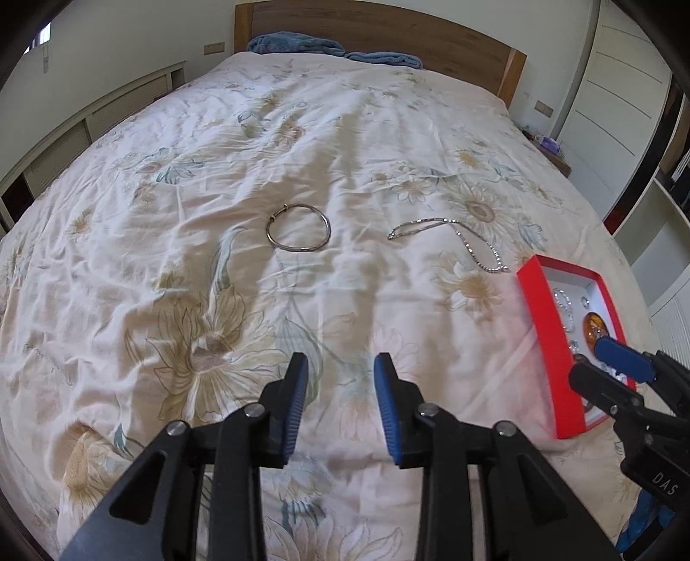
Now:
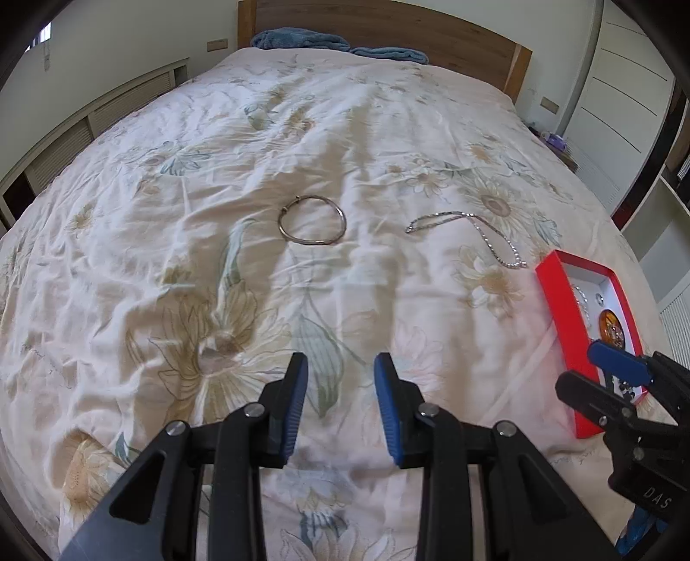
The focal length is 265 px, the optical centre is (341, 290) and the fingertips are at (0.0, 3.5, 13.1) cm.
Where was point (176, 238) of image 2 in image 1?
[170, 245]
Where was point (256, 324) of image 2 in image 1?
[244, 325]
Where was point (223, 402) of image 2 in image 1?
[212, 397]
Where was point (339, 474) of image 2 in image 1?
[317, 465]
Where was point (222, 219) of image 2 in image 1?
[214, 226]
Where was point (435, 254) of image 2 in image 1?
[416, 260]
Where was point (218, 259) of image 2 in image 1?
[210, 264]
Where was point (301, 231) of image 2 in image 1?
[288, 238]
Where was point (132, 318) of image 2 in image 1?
[130, 319]
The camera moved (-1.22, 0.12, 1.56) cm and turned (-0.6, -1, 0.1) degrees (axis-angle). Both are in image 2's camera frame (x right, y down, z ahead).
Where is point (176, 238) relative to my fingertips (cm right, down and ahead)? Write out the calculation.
Same point in image 1: (170, 245)
Lens distortion: too large to triangulate
Depth ≈ 21.3 cm
Right of the camera ≈ -15.7 cm
Down from the camera ≈ -4.9 cm
Offset = (right, down, depth) - fingertips = (-15.7, -4.9, 21.3) - (0.0, 3.5, 13.1) = (-15.7, -8.4, 8.2) cm
Would closing now pinch that exact spot? no
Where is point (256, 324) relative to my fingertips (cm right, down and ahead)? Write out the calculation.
Same point in image 1: (244, 325)
Lens distortion: small
With the camera's turn undone = (244, 325) rotated by (0.6, 1, -0.1) degrees = (249, 322)
Disparity in x = 249 - 256 = -7 px, too small to triangulate
Depth ≈ 20.0 cm
Right of the camera ≈ -6.7 cm
Down from the camera ≈ 2.7 cm
Offset = (right, down, depth) - fingertips = (-6.7, 2.7, 20.0) - (0.0, 3.5, 13.1) = (-6.7, -0.8, 6.9) cm
Would closing now pinch that exact spot? no
